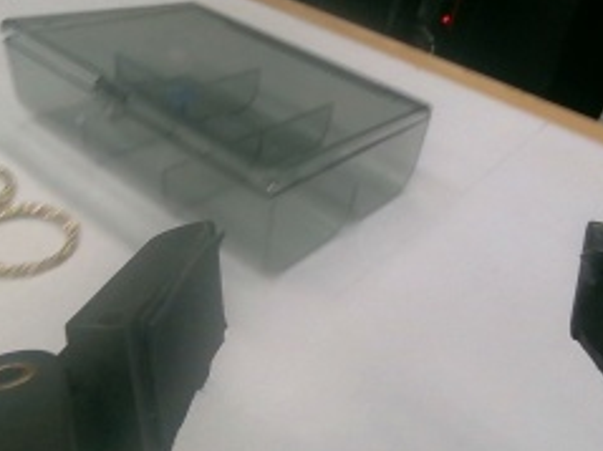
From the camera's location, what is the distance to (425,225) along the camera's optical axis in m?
0.278

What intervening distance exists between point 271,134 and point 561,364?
0.589 ft

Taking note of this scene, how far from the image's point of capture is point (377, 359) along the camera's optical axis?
0.667 ft

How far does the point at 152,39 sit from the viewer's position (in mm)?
354

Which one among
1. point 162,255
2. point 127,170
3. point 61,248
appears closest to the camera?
point 162,255

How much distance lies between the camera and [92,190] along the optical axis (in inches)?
10.55

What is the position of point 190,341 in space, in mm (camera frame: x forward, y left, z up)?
(83, 16, -17)

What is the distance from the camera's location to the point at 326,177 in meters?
0.231

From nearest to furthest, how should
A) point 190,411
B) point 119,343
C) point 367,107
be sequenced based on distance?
point 119,343 → point 190,411 → point 367,107

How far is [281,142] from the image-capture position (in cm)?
30.2

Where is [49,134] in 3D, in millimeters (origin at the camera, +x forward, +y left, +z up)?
(305, 132, 48)

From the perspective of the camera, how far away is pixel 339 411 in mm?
184

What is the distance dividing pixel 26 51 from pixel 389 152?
182 millimetres

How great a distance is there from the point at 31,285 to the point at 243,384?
0.091 metres

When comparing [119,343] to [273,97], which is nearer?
[119,343]

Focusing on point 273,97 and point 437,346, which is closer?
point 437,346

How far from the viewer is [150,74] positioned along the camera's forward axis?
0.366 m

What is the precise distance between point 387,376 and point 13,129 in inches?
9.24

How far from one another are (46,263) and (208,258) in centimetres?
15.8

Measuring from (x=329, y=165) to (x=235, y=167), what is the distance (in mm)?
41

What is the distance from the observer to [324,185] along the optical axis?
233 mm

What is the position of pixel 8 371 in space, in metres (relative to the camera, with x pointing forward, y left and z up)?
(0.068, 0.034, -0.017)

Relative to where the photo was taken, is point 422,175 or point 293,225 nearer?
point 293,225
